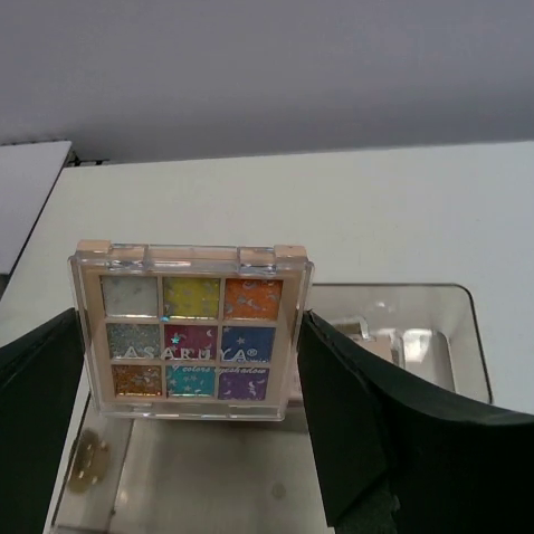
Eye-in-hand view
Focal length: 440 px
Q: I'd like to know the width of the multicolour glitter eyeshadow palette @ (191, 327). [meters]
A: 0.069 m.
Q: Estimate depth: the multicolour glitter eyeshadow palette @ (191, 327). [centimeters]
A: 14.0 cm.
